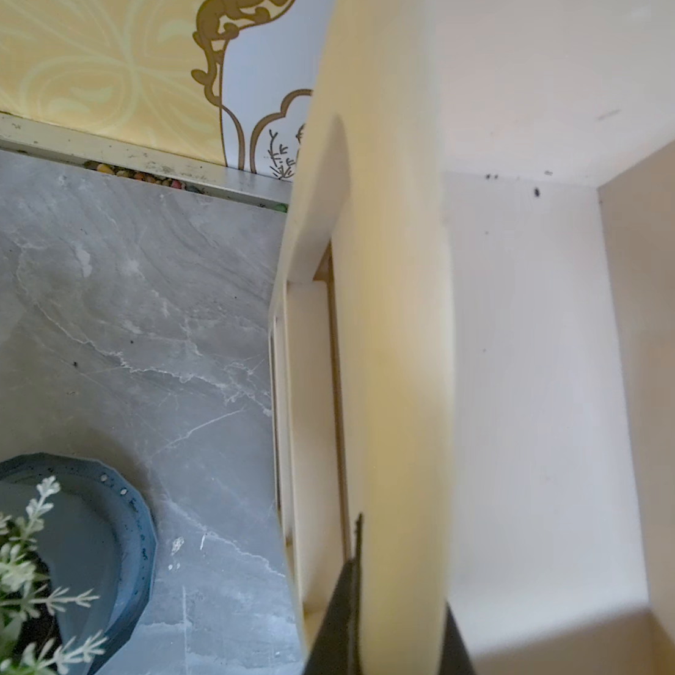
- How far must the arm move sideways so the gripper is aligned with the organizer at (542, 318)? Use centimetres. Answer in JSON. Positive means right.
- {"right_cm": 6.0}
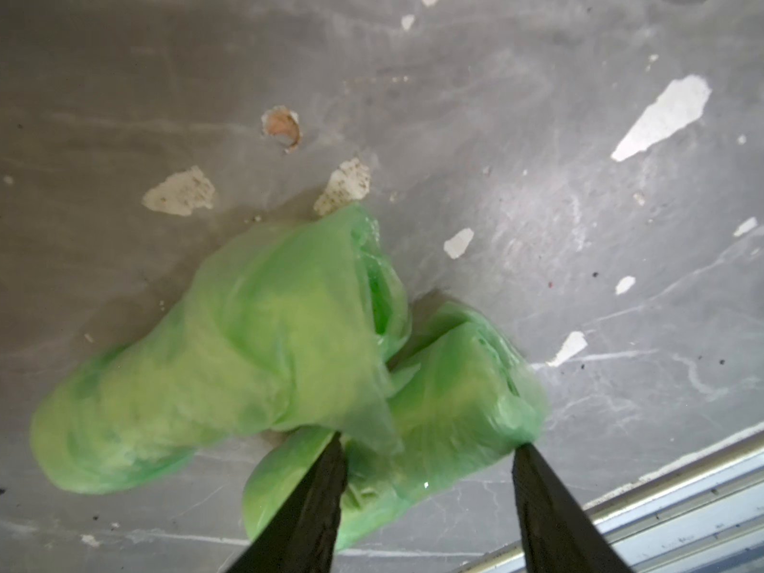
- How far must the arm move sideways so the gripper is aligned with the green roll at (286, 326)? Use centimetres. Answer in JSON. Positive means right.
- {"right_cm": -3.0}
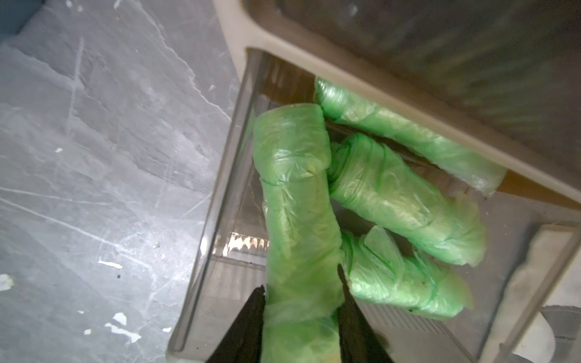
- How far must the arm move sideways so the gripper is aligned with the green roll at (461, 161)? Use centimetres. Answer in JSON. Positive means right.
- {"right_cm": 8.6}
